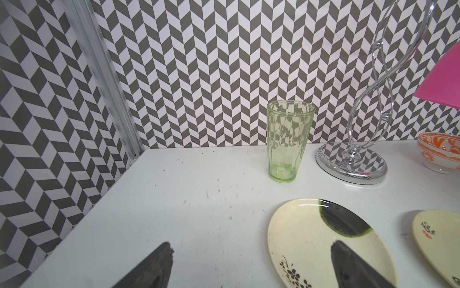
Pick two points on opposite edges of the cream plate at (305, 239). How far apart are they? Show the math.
Actual size ≈ 15.2 cm
Opposite edges: (267, 244), (382, 242)
Size in pixels = √((382 − 267)² + (244 − 242)²) = 115 px
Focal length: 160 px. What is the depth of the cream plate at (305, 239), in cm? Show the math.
Depth = focal length × actual size / size in pixels = 160 × 15.2 / 115 = 21.1 cm
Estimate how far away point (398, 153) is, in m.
0.433
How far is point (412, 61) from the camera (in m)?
0.409
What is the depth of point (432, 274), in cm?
19.5
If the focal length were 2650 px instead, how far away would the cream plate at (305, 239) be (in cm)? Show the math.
Depth = focal length × actual size / size in pixels = 2650 × 15.2 / 115 = 350.3 cm
